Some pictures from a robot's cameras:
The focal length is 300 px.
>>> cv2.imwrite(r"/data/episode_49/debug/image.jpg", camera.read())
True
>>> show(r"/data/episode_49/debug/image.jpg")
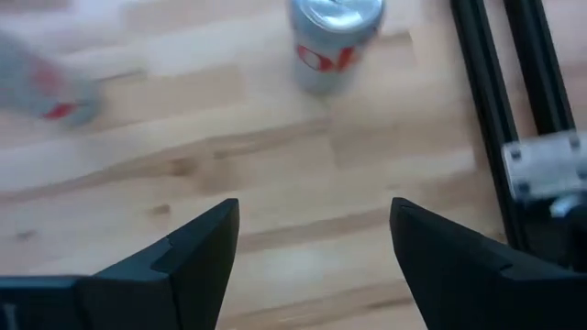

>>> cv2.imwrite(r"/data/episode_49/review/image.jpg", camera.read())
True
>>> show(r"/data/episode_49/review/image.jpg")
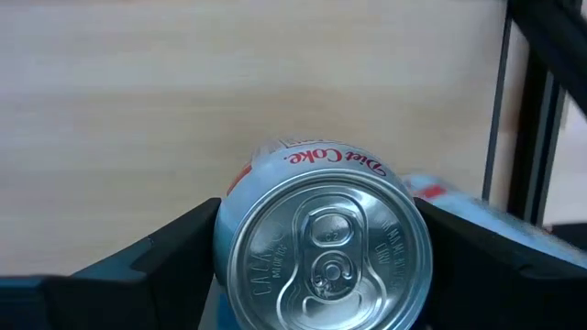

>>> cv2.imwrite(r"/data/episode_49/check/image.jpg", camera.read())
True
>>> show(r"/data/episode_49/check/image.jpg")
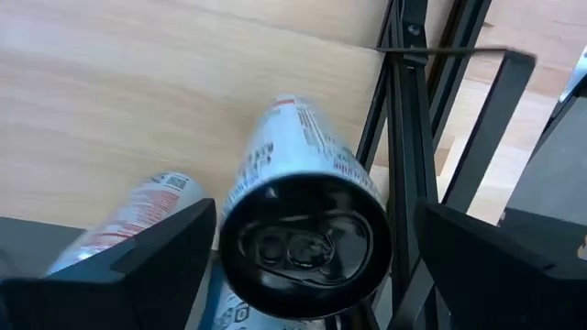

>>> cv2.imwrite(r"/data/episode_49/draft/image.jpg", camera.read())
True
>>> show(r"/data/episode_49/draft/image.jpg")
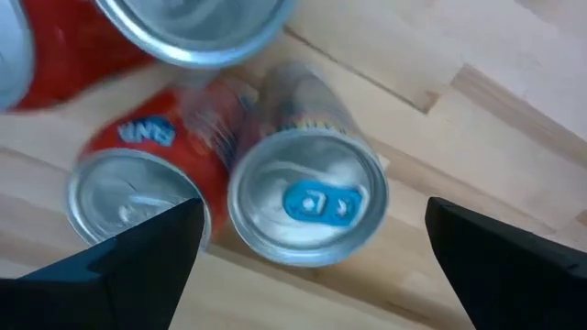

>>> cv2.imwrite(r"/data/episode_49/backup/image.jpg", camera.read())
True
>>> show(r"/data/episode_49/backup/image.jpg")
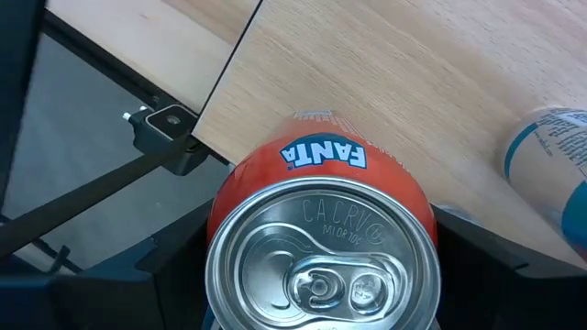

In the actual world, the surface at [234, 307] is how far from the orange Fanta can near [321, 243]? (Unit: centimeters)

about 2.7 cm

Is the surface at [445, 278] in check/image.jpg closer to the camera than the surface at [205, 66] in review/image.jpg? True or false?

true

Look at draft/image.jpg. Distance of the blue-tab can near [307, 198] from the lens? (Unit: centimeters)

about 9.7 cm

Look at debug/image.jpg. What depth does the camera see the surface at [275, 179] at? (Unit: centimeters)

about 30.9 cm

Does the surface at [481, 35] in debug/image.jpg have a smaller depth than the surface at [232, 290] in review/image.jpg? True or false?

false

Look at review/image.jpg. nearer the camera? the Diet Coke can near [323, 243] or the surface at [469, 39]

the Diet Coke can near [323, 243]

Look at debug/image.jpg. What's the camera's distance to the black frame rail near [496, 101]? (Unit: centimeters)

about 28.9 cm

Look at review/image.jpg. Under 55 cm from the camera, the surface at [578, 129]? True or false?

true

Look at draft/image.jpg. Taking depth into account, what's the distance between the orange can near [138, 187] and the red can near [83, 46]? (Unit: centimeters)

about 5.2 cm

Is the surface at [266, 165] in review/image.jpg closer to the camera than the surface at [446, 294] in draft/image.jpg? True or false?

true

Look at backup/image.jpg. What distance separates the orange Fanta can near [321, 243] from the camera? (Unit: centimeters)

about 7.2 cm

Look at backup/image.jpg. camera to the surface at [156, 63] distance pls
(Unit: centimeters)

about 25.1 cm

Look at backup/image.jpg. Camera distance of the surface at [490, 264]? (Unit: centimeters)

about 6.4 cm

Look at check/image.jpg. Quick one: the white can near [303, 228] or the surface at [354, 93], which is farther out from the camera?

the surface at [354, 93]

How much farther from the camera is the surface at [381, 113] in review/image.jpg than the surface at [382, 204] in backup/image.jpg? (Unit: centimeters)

14.7 cm

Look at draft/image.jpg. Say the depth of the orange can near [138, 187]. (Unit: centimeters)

about 10.5 cm

